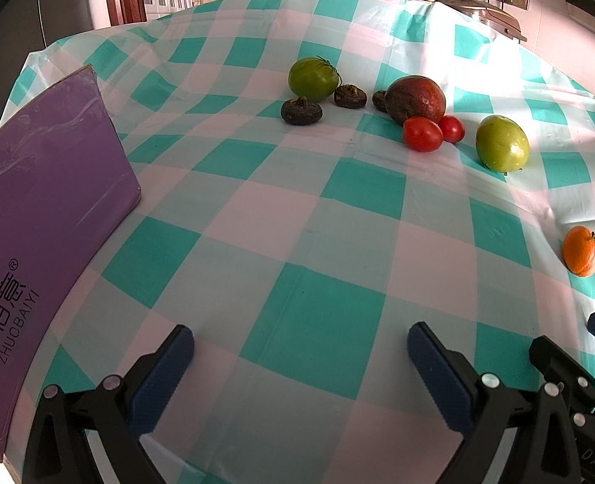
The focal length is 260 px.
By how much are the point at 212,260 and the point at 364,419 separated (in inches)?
4.24

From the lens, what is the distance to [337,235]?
0.470 feet

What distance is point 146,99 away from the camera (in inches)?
11.21

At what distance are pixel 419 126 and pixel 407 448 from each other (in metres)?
0.235

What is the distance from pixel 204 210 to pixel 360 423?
14.8 centimetres

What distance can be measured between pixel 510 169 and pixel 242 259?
25.5 centimetres

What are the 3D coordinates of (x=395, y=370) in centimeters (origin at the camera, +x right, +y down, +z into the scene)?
(4.2, 5.4, 9.5)

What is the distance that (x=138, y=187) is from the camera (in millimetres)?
162

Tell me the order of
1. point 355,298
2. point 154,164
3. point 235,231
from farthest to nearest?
1. point 154,164
2. point 235,231
3. point 355,298

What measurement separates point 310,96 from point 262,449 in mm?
317

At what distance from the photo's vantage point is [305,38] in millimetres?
278

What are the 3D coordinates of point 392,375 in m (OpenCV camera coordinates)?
(0.040, 0.056, 0.094)

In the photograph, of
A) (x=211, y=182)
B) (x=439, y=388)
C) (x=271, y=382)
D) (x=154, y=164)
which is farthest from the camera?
(x=154, y=164)

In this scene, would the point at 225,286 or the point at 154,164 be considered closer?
the point at 225,286

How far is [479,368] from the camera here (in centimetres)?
9.0

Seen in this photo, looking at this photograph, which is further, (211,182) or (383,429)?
(211,182)

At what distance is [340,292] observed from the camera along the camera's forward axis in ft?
0.397

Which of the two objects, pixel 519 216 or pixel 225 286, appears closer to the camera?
pixel 225 286

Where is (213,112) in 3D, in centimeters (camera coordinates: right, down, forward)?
(-10.1, -15.7, 27.3)

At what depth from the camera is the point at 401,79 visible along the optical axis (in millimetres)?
215

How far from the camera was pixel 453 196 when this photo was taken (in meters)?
0.166

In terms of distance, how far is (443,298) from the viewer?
4.55 inches

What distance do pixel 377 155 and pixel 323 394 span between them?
0.179 metres
